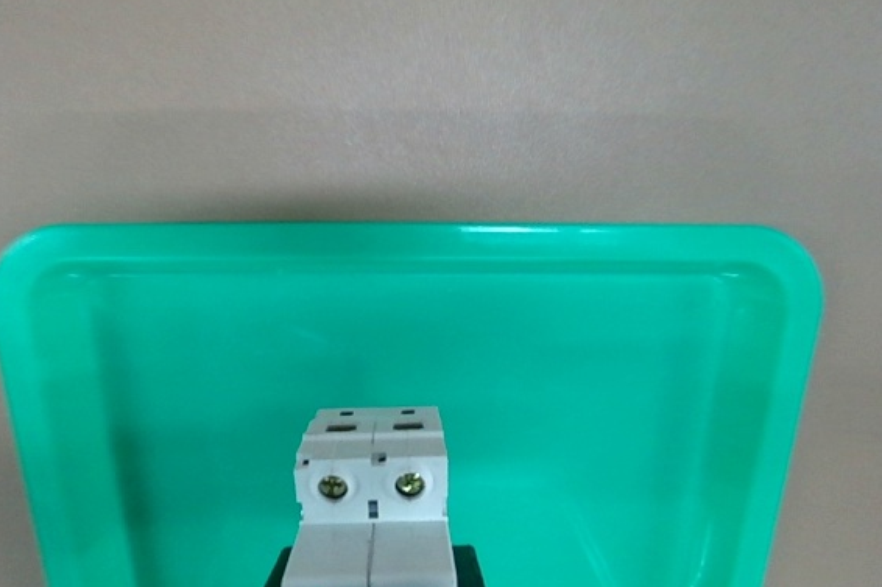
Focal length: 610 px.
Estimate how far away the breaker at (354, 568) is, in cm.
12.8
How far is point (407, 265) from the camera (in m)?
0.250
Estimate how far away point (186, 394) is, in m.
0.268
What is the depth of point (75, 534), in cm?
26.7
